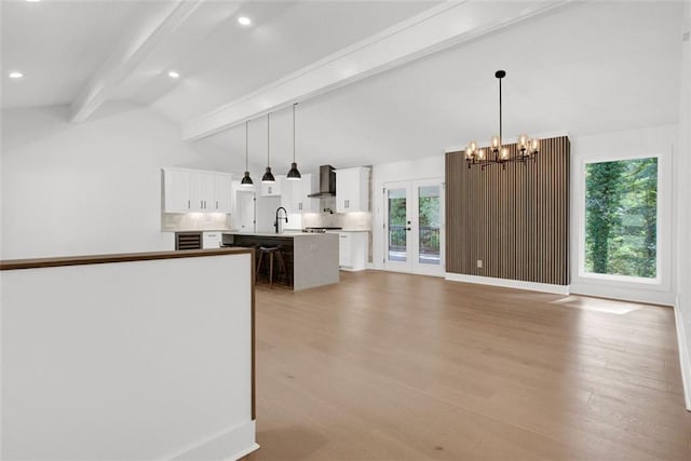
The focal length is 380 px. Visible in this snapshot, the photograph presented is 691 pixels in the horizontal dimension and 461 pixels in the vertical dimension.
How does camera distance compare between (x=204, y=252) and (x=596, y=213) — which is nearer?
(x=204, y=252)

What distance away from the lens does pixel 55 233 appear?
277 inches

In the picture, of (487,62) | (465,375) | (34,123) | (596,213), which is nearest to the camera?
(465,375)

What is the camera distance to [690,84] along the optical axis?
8.41ft

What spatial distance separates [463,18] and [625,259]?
4.27m

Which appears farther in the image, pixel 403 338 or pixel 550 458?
pixel 403 338

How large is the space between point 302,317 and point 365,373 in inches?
66.4

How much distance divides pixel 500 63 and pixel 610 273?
354cm

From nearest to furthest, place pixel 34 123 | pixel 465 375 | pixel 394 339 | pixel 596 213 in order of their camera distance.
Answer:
pixel 465 375 < pixel 394 339 < pixel 596 213 < pixel 34 123

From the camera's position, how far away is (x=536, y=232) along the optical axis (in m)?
6.02

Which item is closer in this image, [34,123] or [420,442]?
[420,442]

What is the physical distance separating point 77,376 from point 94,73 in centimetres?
563

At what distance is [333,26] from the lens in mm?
4223

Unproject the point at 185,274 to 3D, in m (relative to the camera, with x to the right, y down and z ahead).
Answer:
(-0.70, 0.19, 1.66)

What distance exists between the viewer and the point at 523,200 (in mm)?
6191

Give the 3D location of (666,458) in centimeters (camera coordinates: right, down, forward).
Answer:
(150, 106, 176)

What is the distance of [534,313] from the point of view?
4.52 meters

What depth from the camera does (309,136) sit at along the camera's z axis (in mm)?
8031

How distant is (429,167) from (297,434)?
6.65 meters

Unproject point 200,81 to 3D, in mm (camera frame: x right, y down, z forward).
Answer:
(-2427, -2490, 6305)

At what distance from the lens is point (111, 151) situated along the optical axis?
25.2ft

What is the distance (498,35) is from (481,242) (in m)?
3.62

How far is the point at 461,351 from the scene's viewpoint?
3.21 metres
